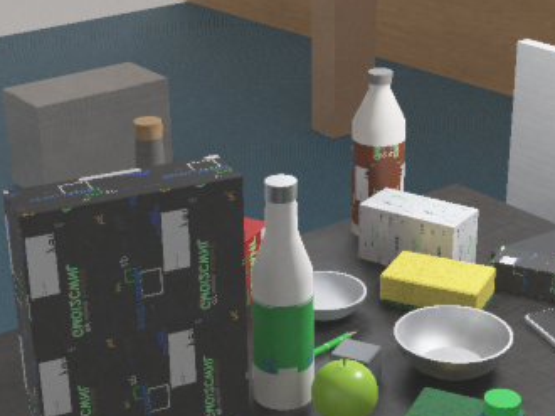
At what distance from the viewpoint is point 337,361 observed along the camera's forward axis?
1151 mm

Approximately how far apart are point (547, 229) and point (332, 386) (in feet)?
1.803

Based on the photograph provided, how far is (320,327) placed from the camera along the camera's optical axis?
1331 mm

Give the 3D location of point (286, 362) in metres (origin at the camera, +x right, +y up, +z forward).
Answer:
(0.009, -0.150, 1.157)

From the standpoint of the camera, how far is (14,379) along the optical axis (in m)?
1.236

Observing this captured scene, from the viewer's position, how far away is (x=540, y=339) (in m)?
1.300

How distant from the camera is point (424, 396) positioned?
1.143 m

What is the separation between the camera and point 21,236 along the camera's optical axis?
0.949 meters

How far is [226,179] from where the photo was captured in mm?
1009

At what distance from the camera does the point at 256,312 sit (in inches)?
45.27

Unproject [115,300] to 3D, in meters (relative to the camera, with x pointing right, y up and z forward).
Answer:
(-0.137, -0.078, 1.006)

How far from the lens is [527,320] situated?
52.32 inches

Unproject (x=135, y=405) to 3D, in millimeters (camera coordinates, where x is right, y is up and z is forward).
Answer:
(-125, -174, 1051)
